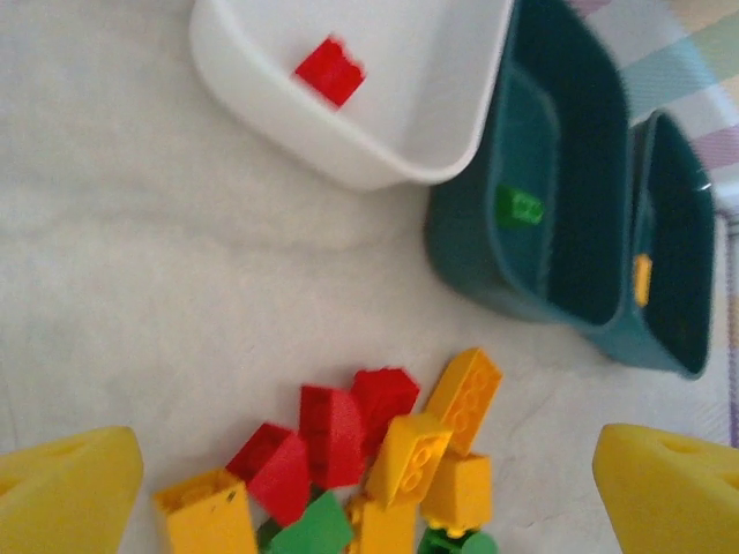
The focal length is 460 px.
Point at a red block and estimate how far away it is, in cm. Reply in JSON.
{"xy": [270, 462], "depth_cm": 19.8}
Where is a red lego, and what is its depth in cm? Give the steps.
Position in the image: (327, 69)
Opposite edges: (313, 53), (353, 93)
Apparent span = √((353 - 313)² + (93 - 53)²) = 57 px
Physical span ≈ 3.1 cm
Depth = focal length · physical span / apparent span = 460 · 3.1 / 57 = 25.0 cm
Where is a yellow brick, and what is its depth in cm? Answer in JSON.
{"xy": [460, 401], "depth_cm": 28.7}
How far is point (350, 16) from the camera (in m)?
0.29
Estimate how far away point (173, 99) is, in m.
0.22
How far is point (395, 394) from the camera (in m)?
0.24
